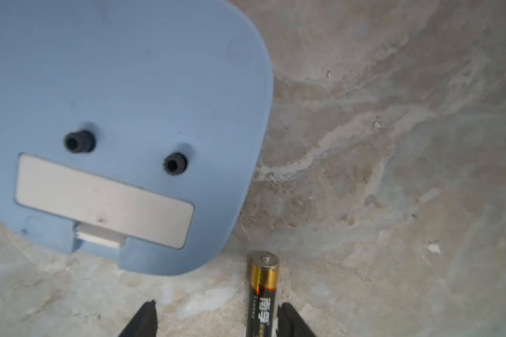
* **sideways and up-down end effector shift to the battery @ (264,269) (centimeters):** right by 2.1; up by 0.0
* **the battery depth (from camera) (centimeters):** 11.7
